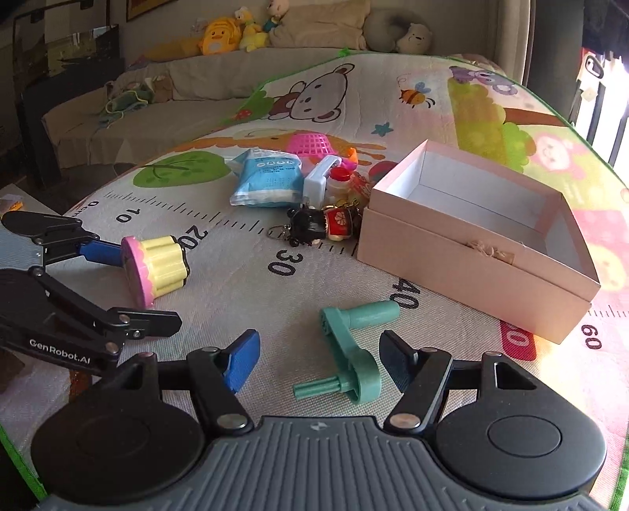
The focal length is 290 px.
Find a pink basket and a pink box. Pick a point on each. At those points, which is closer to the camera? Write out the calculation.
Pink basket: at (302, 144), depth ≈ 37.6 cm
Pink box: at (453, 222), depth ≈ 18.6 cm
Comparison: 18.6 < 37.6
Closer to the camera: pink box
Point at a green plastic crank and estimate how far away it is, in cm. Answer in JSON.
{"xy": [359, 378], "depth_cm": 14.2}
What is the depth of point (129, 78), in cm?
144.4
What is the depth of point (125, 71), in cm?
149.8
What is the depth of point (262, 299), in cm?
21.4
